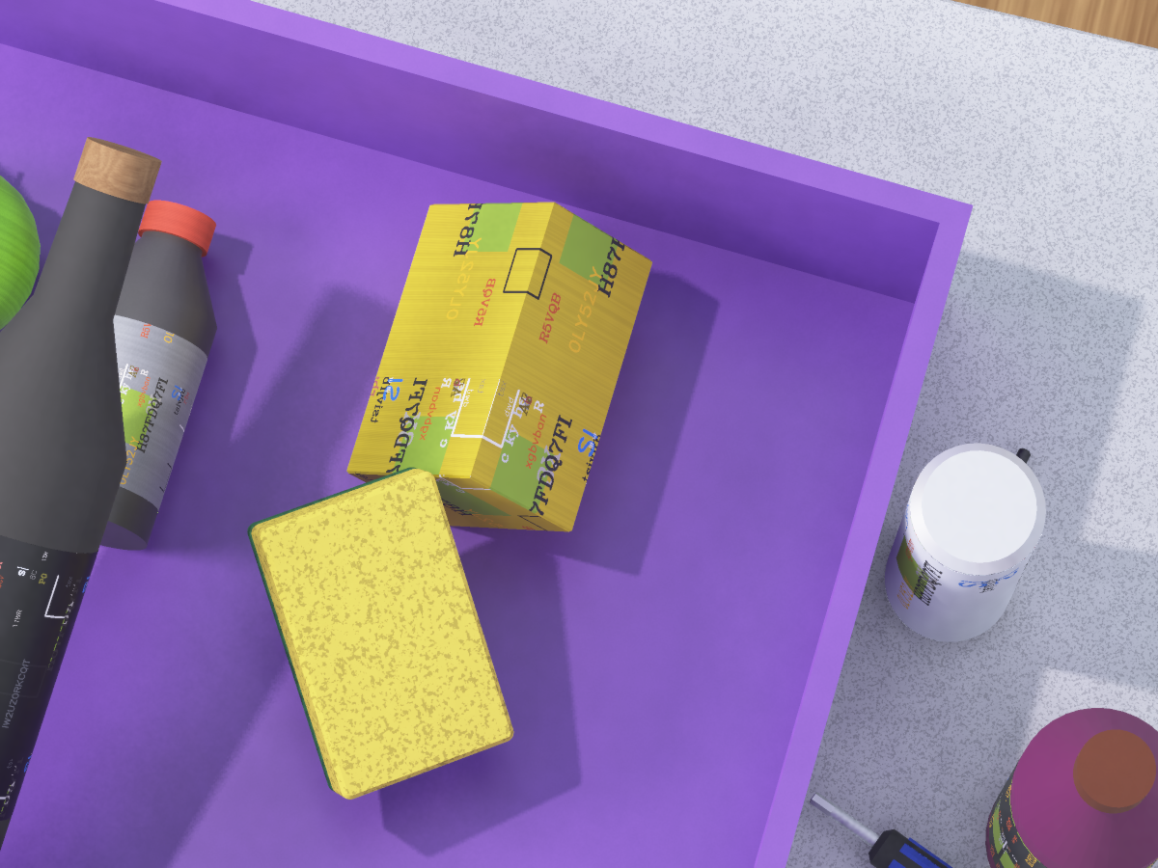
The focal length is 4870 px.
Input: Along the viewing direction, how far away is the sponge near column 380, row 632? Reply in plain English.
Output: The depth of the sponge near column 380, row 632 is 6.3 ft.
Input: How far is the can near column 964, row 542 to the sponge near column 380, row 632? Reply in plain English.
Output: The estimated distance from the sponge near column 380, row 632 to the can near column 964, row 542 is 0.8 ft.
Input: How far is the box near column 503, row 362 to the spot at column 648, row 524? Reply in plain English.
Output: The real-world distance between the box near column 503, row 362 and the spot at column 648, row 524 is approximately 0.4 ft.
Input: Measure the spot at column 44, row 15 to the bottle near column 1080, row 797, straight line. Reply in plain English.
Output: The straight-line distance between the spot at column 44, row 15 and the bottle near column 1080, row 797 is 1.8 ft.
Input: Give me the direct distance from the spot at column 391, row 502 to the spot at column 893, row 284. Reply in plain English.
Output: The Euclidean distance from the spot at column 391, row 502 to the spot at column 893, row 284 measures 0.8 ft.
